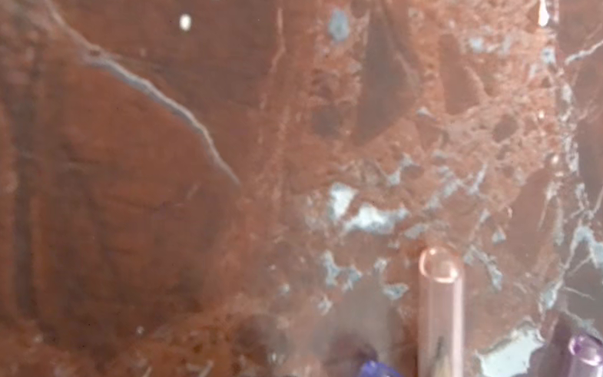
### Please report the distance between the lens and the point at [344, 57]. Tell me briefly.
Approximately 0.089m.

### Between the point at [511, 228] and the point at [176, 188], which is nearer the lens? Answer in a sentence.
The point at [176, 188] sits closer.

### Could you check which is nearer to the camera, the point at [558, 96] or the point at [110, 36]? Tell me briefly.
Closer: the point at [110, 36]

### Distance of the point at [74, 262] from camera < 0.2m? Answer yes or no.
Yes.

